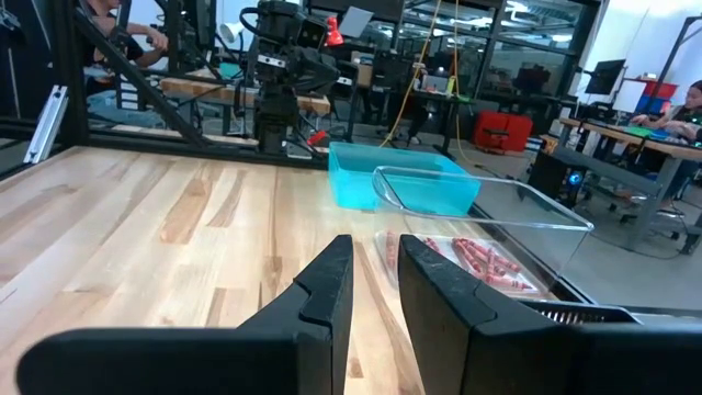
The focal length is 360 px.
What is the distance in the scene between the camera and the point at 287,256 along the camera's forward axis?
431 millimetres

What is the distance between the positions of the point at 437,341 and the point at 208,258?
370mm

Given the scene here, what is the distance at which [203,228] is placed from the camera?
457 mm

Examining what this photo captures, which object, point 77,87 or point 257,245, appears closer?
point 257,245

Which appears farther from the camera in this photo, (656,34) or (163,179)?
(656,34)

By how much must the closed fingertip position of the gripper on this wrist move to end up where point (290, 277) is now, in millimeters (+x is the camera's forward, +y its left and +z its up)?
(285, 73, -71)

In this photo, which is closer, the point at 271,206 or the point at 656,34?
the point at 271,206

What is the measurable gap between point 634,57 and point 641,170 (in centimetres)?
262.5

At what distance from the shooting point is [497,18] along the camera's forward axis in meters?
5.172

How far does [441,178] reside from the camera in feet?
1.952

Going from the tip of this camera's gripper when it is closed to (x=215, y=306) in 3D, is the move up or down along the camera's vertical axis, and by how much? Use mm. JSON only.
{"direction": "down", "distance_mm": 85}

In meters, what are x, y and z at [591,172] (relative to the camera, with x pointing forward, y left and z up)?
(3.164, -2.196, 0.205)

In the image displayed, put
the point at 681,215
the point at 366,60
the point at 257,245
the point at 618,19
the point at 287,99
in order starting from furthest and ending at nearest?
the point at 618,19
the point at 366,60
the point at 681,215
the point at 287,99
the point at 257,245

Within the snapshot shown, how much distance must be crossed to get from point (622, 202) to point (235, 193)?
12.712ft

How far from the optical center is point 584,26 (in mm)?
5243

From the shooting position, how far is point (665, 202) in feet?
9.050

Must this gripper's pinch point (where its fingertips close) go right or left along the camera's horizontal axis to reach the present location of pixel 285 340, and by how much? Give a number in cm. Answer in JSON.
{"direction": "left", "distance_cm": 1.7}

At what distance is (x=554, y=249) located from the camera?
407 millimetres

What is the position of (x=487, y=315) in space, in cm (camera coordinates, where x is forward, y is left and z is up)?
(6.2, -2.5, -2.1)

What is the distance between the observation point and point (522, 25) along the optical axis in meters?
5.227

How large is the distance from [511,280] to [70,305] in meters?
0.468

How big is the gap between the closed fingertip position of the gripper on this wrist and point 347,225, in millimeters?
425

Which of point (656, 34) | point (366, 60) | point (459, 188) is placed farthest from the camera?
point (656, 34)

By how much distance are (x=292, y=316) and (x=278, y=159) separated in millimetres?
690

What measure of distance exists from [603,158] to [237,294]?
419.6cm

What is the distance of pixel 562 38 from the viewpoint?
5289mm

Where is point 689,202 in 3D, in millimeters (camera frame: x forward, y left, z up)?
(3126, -3037, -60)
